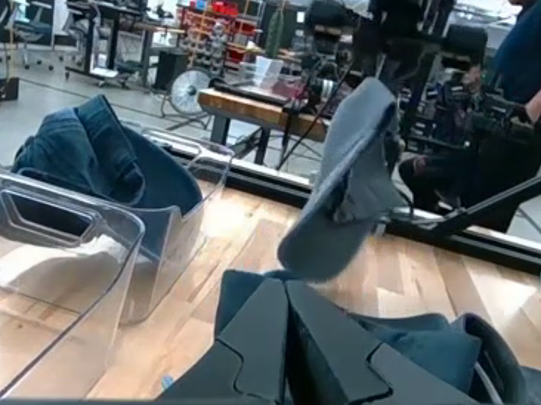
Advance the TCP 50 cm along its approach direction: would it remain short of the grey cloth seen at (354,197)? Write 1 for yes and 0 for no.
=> 0
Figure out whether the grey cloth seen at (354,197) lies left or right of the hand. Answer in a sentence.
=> The lateral correction needed for the grey cloth seen at (354,197) is to the right.
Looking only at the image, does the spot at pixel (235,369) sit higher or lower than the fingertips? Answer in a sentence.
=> In the image, the spot at pixel (235,369) appears lower than the fingertips.
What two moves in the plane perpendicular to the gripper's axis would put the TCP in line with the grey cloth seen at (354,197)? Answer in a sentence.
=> To center the grey cloth seen at (354,197) on the tool axis, the gripper moves 8.3 cm to the right and 6.8 cm down.
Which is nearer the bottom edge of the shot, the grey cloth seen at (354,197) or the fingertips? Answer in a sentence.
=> The fingertips are nearer the bottom of the shot than the grey cloth seen at (354,197).
